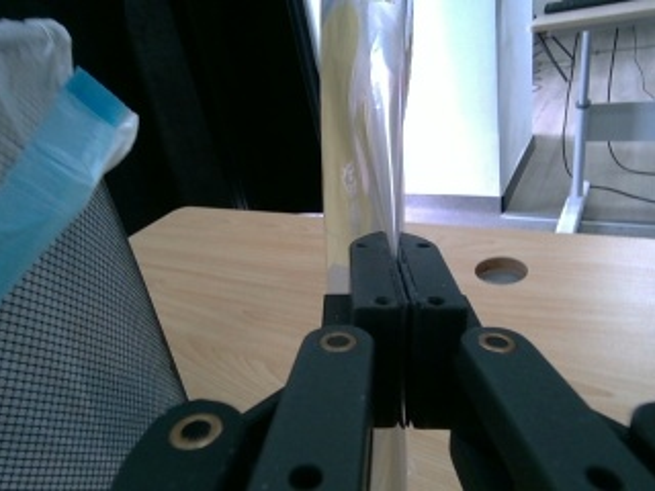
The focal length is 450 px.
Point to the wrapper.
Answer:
(363, 123)

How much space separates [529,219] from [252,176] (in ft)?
3.550

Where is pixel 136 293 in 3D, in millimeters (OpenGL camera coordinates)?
(-112, -28, -268)

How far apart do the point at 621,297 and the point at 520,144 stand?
1.810 meters

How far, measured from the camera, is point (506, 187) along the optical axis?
1.767 metres

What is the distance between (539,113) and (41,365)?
3010 mm

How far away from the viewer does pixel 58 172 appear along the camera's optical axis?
187mm

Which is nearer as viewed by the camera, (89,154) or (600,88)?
(89,154)

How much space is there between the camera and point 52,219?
181 mm

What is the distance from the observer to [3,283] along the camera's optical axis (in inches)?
6.50

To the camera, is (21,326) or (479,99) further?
(479,99)

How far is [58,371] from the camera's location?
0.209 m

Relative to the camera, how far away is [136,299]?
0.267 metres

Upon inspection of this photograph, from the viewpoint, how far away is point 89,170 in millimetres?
199

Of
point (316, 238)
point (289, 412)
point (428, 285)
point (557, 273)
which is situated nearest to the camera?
point (289, 412)

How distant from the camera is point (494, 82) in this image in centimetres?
153.3

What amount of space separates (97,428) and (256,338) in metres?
0.193

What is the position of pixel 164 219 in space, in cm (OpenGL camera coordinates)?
(-26.7, 4.2, -75.0)
